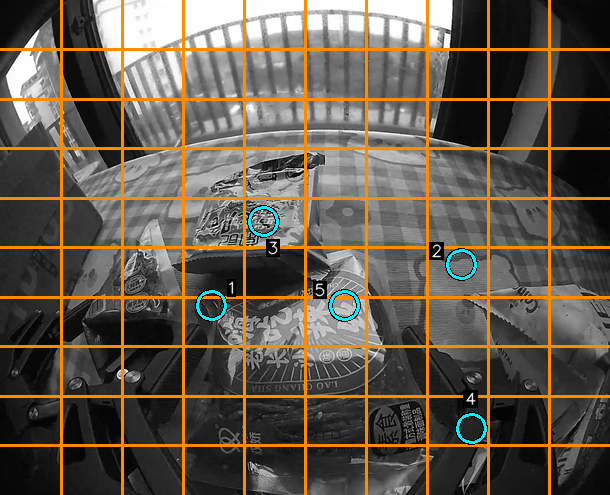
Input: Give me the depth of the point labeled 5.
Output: 10.2 cm
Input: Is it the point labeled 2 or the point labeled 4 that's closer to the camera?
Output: the point labeled 4
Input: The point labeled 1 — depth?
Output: 13.4 cm
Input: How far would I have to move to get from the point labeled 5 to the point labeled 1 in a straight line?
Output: 8.2 cm
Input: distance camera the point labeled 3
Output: 12.6 cm
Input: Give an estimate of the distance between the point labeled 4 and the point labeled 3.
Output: 13.1 cm
